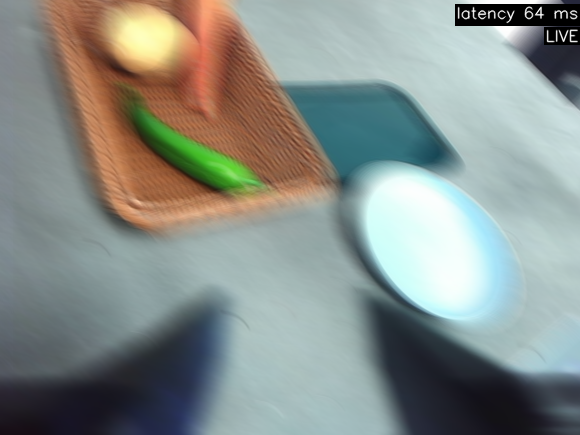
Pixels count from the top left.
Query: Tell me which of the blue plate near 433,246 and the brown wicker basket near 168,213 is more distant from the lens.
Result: blue plate
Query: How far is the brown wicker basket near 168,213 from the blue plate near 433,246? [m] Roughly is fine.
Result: 0.31
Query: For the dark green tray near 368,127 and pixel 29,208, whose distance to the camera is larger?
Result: dark green tray near 368,127
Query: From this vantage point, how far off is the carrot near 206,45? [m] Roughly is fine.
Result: 0.44
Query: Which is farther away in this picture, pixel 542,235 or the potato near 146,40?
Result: pixel 542,235
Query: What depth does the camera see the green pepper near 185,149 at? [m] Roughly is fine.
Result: 0.36
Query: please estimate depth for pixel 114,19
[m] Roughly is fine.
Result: 0.40
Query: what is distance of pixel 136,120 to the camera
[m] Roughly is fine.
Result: 0.38
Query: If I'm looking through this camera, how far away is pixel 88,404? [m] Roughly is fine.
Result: 0.06
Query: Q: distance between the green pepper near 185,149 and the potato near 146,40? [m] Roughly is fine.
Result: 0.13
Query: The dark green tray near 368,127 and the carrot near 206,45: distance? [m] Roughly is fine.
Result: 0.23
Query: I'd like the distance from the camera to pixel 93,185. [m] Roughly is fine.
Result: 0.36
